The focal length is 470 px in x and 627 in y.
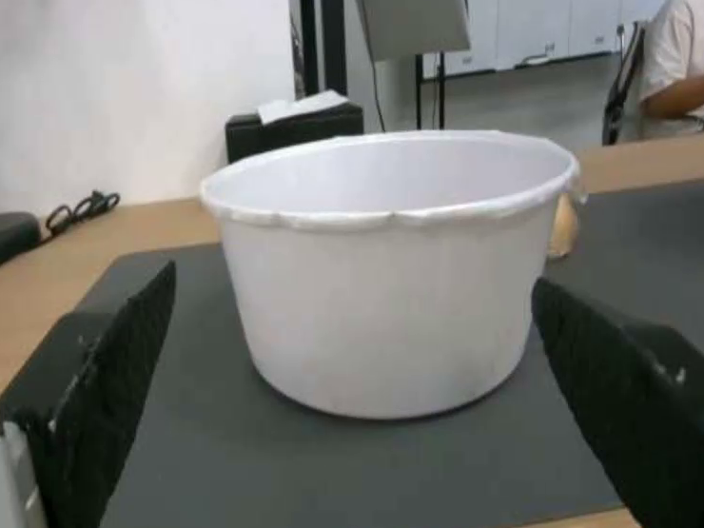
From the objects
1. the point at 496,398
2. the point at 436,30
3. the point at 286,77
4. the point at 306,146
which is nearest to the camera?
the point at 496,398

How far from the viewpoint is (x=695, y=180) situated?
0.636 meters

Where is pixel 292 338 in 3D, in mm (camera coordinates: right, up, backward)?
(-31, -29, -242)

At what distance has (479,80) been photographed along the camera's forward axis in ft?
9.842

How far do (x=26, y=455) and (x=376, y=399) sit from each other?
191mm

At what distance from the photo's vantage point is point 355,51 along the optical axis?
108.36 inches

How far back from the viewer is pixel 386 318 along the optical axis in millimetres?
227

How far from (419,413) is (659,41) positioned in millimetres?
2149

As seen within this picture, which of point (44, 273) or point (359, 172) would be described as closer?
point (359, 172)

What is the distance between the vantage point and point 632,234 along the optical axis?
1.575 feet

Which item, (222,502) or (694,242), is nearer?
(222,502)

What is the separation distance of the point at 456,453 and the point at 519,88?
3137 millimetres

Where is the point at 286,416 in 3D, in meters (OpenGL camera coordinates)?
(-0.038, -0.066, -0.265)

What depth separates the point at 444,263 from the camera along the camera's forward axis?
0.720 feet

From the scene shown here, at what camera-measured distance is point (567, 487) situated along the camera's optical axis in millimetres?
217

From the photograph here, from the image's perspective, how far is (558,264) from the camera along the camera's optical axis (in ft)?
1.403

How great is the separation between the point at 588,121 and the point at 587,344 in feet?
11.552

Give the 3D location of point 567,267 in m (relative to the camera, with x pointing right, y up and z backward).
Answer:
(0.188, -0.003, -0.421)

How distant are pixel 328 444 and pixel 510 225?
0.123 m

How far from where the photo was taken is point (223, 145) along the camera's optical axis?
75.1 centimetres

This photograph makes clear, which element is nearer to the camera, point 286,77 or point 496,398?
point 496,398

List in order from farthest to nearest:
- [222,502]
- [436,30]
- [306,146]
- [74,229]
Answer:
[436,30] → [74,229] → [306,146] → [222,502]
